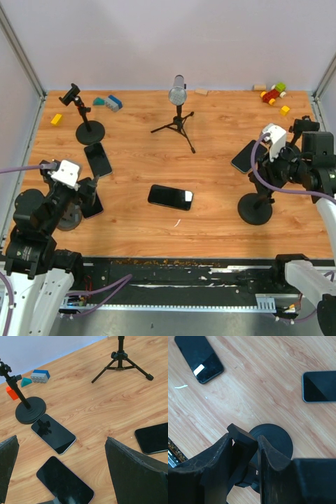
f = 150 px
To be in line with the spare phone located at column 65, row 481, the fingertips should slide 0.7 cm right.
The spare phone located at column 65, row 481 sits 36.8 cm from the camera.
